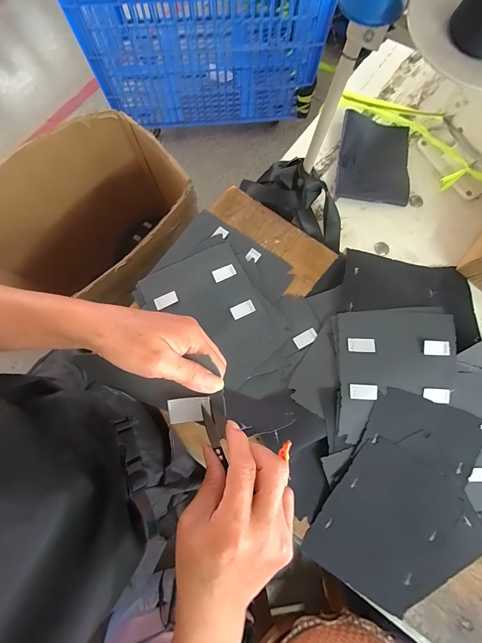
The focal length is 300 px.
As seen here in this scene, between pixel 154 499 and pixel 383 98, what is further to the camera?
pixel 383 98

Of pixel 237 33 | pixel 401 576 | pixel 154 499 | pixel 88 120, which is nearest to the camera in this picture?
pixel 154 499

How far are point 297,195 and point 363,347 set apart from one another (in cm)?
26.8

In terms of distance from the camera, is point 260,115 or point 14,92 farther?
point 14,92

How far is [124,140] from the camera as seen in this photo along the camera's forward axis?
2.695ft

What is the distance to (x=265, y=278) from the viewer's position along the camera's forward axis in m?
0.496

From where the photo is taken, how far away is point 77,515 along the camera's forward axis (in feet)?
0.698

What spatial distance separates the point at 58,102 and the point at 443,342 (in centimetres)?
236.6

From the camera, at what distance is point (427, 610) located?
1.378 feet

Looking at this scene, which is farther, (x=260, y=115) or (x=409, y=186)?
(x=260, y=115)

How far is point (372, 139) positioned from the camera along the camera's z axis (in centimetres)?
56.0

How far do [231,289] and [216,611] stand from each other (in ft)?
1.219

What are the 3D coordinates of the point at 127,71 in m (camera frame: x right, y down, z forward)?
(-0.449, -0.987, 1.176)

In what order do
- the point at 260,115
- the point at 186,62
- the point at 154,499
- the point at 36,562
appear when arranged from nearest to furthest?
the point at 36,562, the point at 154,499, the point at 186,62, the point at 260,115

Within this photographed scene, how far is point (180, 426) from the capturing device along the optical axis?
456 millimetres

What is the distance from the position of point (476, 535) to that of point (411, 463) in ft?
0.491

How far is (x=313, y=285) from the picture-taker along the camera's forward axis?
49.6 centimetres

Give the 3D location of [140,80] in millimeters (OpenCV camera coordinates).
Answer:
(-414, -990, 1224)

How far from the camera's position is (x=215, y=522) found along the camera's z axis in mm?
186

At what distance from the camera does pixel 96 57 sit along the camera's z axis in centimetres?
106.8

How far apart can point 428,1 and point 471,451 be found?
1.722ft

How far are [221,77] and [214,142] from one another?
36.3cm

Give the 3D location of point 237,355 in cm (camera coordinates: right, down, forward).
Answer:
(-0.5, 5.3, 46.3)
